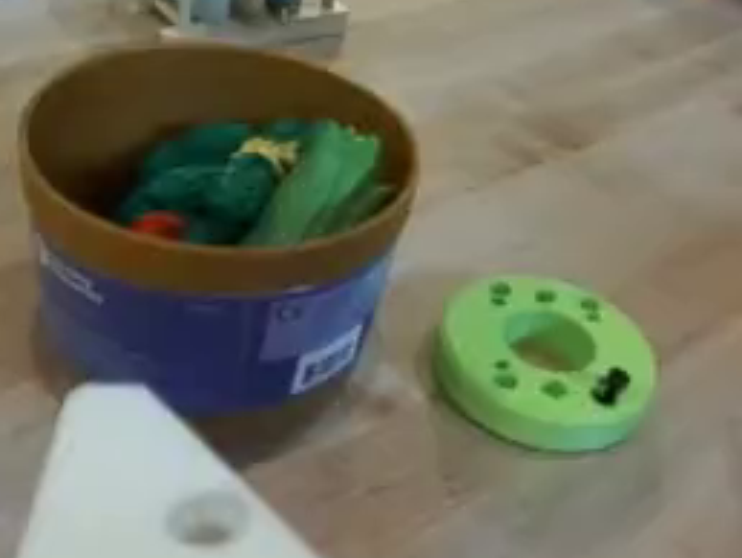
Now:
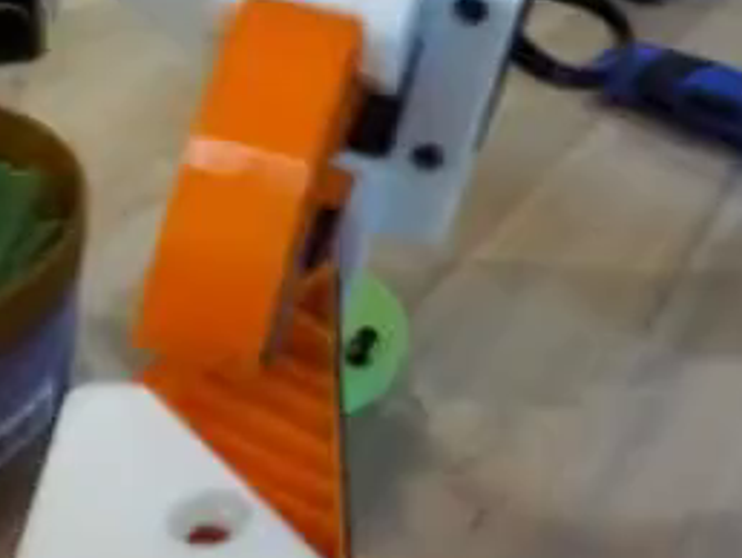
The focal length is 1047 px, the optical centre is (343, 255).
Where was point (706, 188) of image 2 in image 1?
out of view
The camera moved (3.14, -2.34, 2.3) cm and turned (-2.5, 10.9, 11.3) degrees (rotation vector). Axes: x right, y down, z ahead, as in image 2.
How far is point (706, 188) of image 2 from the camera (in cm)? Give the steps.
Same point in image 1: out of view, so can't triangulate
Depth by eye ~ 57.0 cm
